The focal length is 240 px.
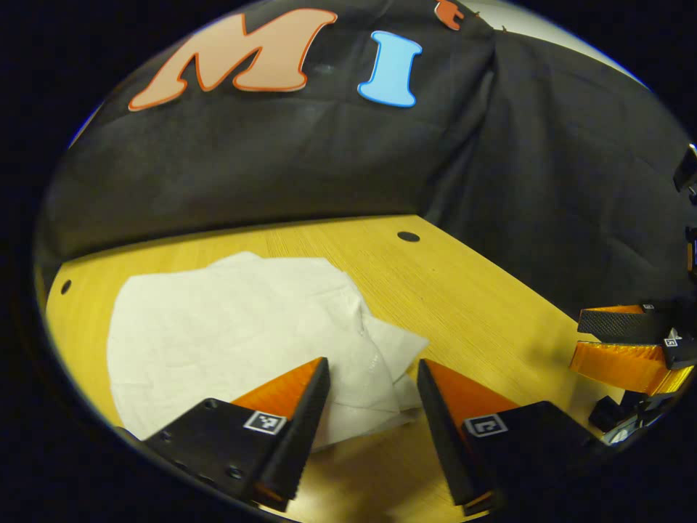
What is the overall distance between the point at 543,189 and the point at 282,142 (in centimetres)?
69.7

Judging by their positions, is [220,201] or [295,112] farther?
[220,201]

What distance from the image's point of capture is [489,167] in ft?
1.808

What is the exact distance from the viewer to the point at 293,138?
379 millimetres

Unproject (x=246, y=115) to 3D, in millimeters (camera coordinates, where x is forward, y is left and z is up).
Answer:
(309, 195, 294)

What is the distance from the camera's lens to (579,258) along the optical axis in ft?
1.484

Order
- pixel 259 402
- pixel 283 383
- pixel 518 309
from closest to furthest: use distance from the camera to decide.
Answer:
1. pixel 259 402
2. pixel 283 383
3. pixel 518 309

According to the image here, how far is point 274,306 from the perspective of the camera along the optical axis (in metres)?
0.239

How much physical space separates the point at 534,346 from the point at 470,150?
24.51 inches

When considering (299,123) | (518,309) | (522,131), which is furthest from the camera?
(522,131)

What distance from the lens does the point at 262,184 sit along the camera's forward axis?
416mm

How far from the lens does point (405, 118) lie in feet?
1.422

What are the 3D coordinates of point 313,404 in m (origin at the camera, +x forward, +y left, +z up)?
(0.095, 0.020, -0.080)

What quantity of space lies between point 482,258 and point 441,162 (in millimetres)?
322

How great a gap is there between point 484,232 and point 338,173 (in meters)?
0.504

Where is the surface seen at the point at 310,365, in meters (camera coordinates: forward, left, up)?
(0.135, 0.026, -0.075)

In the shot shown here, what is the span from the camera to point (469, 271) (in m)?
0.402

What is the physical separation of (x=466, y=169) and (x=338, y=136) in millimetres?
419

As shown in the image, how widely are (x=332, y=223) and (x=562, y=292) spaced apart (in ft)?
2.558

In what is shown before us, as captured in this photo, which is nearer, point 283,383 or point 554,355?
point 283,383

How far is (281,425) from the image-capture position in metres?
0.063

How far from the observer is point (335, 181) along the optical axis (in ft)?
1.564

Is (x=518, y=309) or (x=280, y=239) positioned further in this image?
(x=280, y=239)
